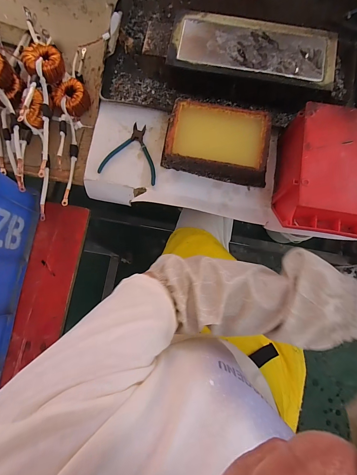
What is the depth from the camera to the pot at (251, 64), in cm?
56.5
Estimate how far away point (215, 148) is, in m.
0.508
